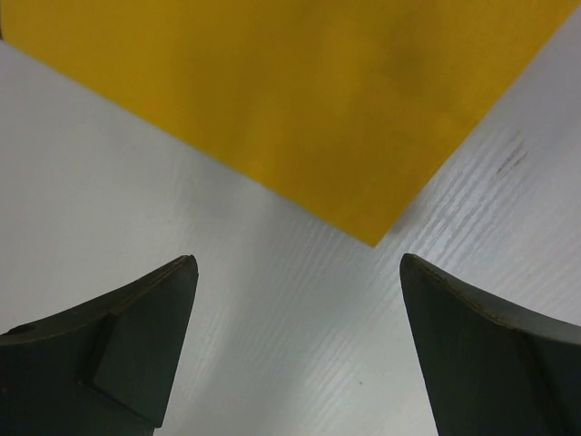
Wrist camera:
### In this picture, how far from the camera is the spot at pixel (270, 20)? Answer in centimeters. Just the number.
13

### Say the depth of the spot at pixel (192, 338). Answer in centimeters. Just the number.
21

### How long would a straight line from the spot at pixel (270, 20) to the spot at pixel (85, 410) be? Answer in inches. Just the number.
5

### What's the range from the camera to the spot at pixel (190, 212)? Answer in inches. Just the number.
7

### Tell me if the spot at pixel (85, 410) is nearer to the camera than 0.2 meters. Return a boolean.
True

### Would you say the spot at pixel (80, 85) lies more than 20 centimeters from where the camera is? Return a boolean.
False

